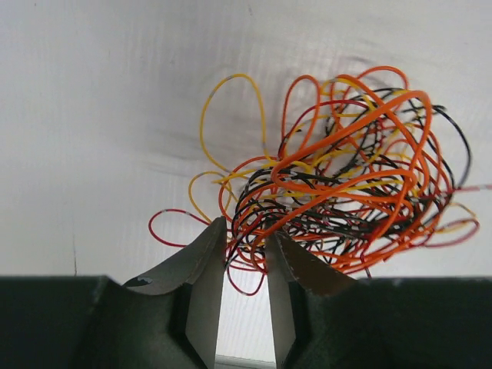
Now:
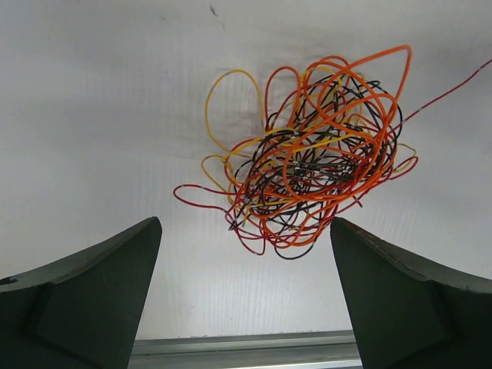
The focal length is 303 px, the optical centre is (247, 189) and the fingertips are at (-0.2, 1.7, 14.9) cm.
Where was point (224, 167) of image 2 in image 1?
[220, 191]
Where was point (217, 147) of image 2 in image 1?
[213, 165]
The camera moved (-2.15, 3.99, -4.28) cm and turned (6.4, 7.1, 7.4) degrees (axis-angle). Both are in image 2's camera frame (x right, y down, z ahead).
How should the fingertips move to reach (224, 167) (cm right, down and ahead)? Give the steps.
Match in image 1: (220, 191)
Lens distortion: small
With the camera's turn undone = (220, 191) rotated by (-6.4, -7.1, -7.4) degrees = (184, 231)
Shift in y = 231 - 167 = 64 px
Pixels from centre = 231 - 189 = 42 px
Depth = (focal length · move down - pixels from centre · move ahead) / shift = (303 · 3.99 - 42 · (-4.28)) / 64 = (1208.97 - (-179.76)) / 64 = 1388.73 / 64 = 21.7 cm
Right of the camera = (x - centre x) · depth / focal length = (224 - 247) · 21.7 / 303 = -1.6 cm
Down from the camera = (y - centre y) · depth / focal length = (167 - 189) · 21.7 / 303 = -1.6 cm
Offset = (right, down, depth) - fingertips = (-1.6, -1.6, 21.7) - (-0.2, 1.7, 14.9) = (-1.4, -3.3, 6.8) cm
Is that point where the fingertips would close? no
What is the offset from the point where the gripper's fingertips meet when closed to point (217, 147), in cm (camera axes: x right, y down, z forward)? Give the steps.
Match in image 1: (213, 165)
Lens distortion: small
With the camera's turn undone = (213, 165) rotated by (-6.4, -7.1, -7.4) degrees = (174, 206)
Shift in y = 206 - 147 = 59 px
Pixels from centre = 206 - 189 = 17 px
Depth = (focal length · move down - pixels from centre · move ahead) / shift = (303 · 3.99 - 17 · (-4.28)) / 59 = (1208.97 - (-72.76)) / 59 = 1281.73 / 59 = 21.7 cm
Right of the camera = (x - centre x) · depth / focal length = (217 - 247) · 21.7 / 303 = -2.1 cm
Down from the camera = (y - centre y) · depth / focal length = (147 - 189) · 21.7 / 303 = -3.0 cm
Offset = (right, down, depth) - fingertips = (-2.1, -3.0, 21.7) - (-0.2, 1.7, 14.9) = (-1.9, -4.7, 6.8) cm
Is that point where the fingertips would close? no
